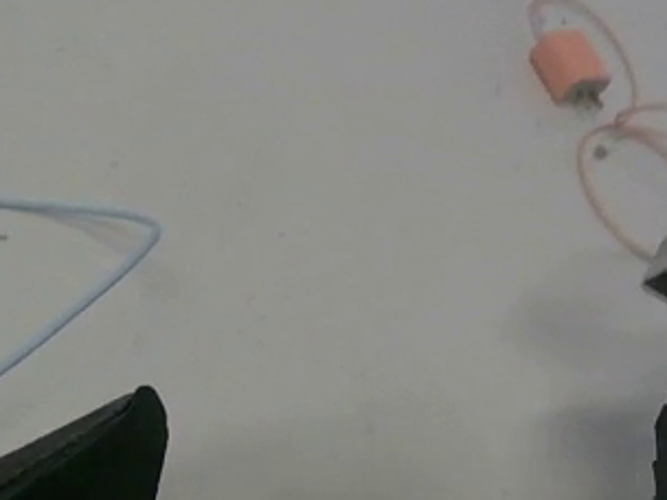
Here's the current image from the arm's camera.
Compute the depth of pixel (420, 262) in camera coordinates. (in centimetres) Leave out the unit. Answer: 45.4
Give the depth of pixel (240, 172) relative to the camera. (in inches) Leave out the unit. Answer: 17.1
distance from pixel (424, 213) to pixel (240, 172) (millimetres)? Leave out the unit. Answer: 105
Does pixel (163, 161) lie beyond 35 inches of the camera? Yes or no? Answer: No
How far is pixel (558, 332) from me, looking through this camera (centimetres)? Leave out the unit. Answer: 46.9
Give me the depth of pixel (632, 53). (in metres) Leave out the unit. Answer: 0.676
